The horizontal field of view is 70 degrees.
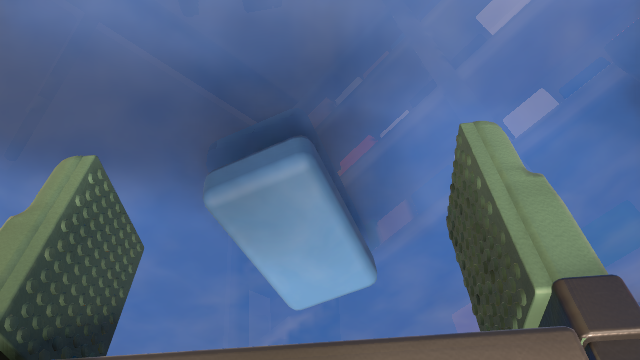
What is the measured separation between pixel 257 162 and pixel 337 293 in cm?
11.1

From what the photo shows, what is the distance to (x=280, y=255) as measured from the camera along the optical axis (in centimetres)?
26.6

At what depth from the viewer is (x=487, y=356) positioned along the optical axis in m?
0.062

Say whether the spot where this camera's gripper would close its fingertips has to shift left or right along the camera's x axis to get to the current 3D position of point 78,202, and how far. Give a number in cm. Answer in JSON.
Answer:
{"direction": "left", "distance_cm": 4.8}

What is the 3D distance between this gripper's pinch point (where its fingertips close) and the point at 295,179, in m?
0.100

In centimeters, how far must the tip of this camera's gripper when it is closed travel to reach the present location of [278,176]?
9.9

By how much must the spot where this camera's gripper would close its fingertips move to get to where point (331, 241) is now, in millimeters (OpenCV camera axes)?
(17, 32, 133)

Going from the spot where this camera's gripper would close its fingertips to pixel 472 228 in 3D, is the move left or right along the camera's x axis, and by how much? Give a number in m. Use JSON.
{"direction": "right", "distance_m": 0.048}

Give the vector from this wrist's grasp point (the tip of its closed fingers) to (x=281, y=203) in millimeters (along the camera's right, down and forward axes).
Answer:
(-10, 9, 109)

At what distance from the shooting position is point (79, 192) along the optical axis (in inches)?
4.38

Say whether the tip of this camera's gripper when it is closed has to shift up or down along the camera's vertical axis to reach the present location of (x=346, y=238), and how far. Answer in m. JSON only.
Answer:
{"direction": "down", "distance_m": 0.031}

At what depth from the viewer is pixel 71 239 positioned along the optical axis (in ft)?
0.347

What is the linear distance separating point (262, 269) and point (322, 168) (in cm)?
7.7

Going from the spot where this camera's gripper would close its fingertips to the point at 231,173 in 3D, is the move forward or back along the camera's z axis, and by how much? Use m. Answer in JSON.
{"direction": "forward", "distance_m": 0.108}

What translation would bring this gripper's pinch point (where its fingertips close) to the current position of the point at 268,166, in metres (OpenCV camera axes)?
(-0.016, -0.010, 0.101)

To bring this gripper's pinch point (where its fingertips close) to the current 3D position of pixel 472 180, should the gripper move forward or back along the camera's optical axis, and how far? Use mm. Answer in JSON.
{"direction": "back", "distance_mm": 24}

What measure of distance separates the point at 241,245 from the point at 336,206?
0.059 m

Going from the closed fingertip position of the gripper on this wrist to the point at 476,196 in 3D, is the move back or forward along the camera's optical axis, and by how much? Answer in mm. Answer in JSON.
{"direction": "back", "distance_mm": 26}

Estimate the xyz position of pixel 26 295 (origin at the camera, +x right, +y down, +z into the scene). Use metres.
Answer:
(-0.058, 0.023, 0.090)

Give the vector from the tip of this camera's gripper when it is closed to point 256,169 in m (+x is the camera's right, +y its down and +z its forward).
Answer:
(-0.022, -0.009, 0.102)
